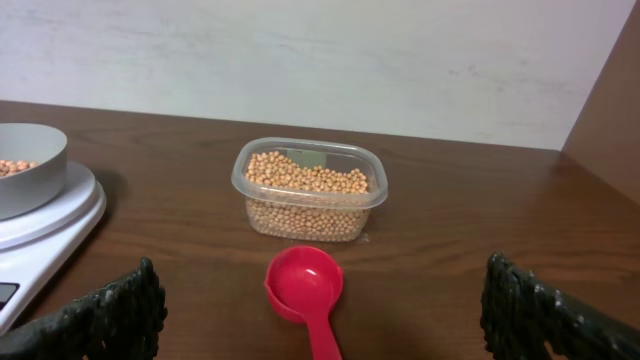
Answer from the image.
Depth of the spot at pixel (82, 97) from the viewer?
57.2 cm.

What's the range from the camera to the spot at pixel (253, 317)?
26.7 cm.

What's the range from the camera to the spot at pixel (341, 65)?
56.9 cm.

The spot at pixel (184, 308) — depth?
26.9 cm.

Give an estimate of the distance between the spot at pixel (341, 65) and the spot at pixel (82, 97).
46.3 cm.

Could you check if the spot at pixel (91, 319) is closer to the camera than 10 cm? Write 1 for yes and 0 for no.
1

